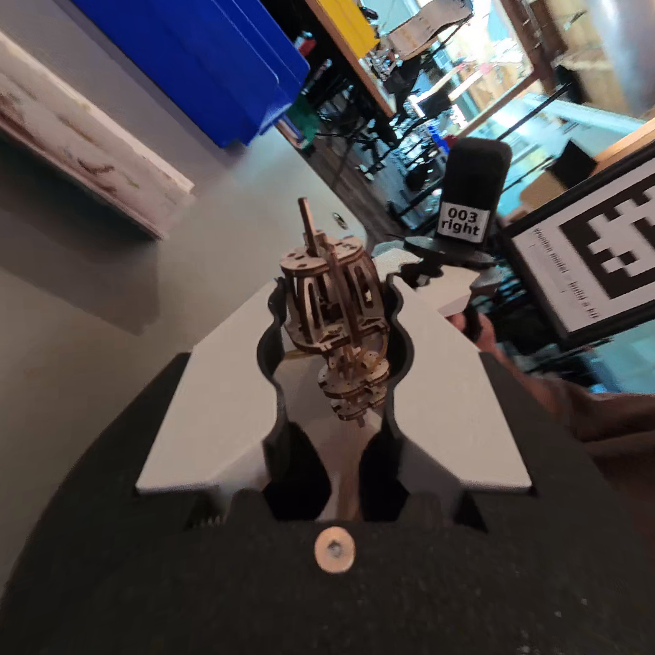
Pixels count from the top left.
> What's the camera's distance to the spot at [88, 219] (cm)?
Estimated at 21.9 cm.
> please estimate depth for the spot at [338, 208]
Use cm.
Estimated at 57.9 cm.
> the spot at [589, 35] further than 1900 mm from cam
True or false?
true
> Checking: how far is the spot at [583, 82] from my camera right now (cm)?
About 449.4 cm from the camera.
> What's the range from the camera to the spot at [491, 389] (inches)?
I'd estimate 3.2 in.
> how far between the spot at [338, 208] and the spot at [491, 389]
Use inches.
~21.5 in
